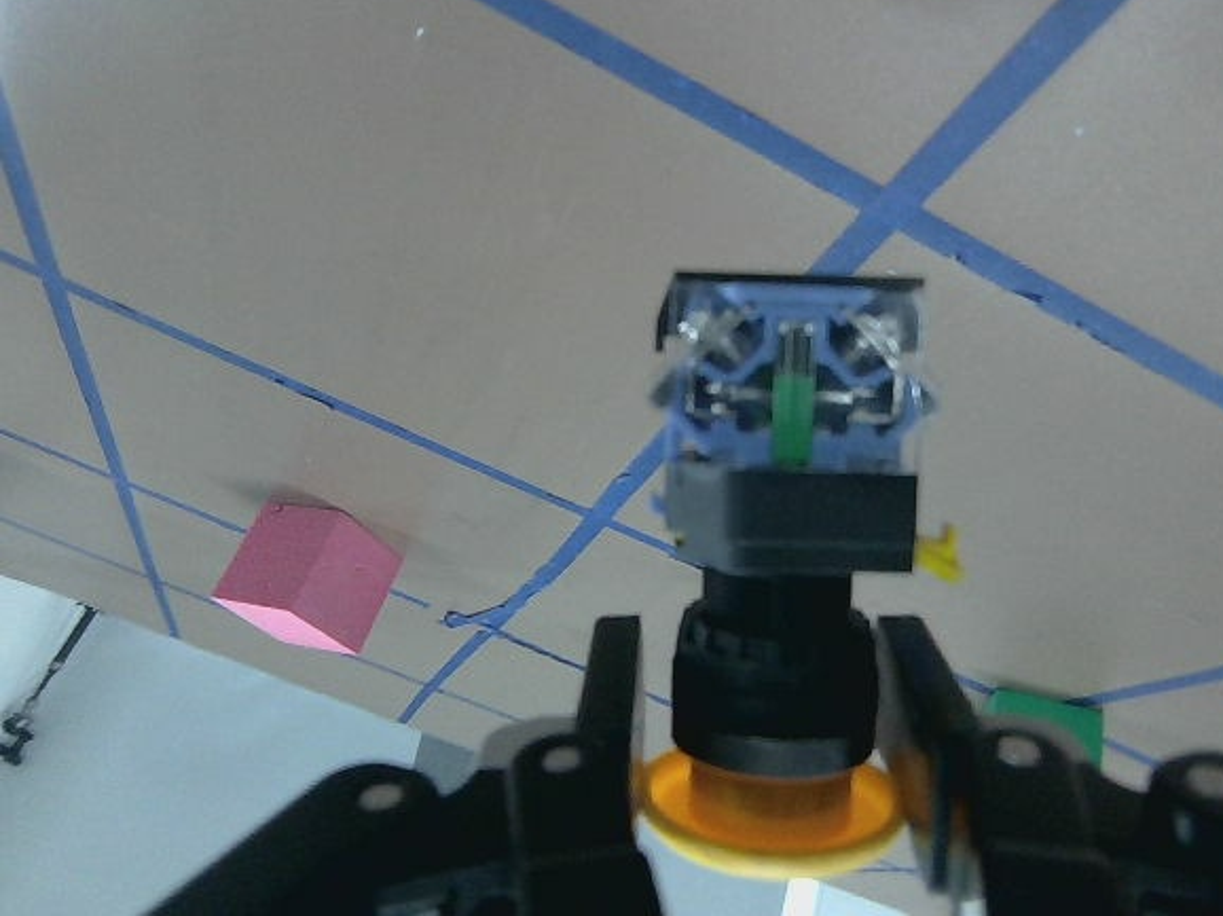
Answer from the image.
> width of the pink cube?
[A] 8 centimeters
[B] 15 centimeters
[A] 8 centimeters
